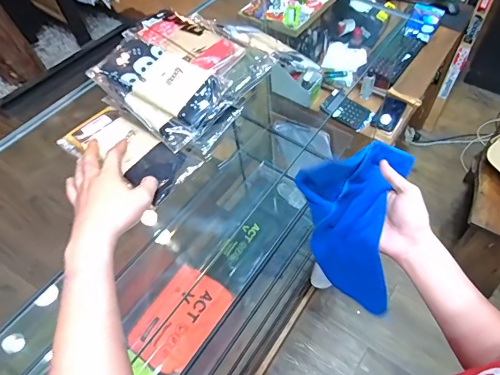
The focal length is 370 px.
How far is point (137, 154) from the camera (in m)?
0.54
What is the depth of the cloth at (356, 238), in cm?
52.6
